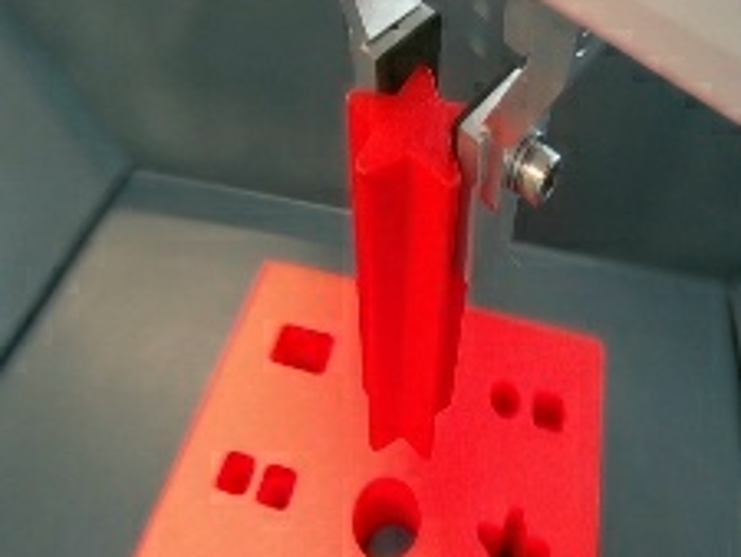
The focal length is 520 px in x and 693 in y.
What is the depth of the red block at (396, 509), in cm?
27.7
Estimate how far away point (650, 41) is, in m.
0.069
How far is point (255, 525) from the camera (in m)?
0.268
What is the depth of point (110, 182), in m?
0.470
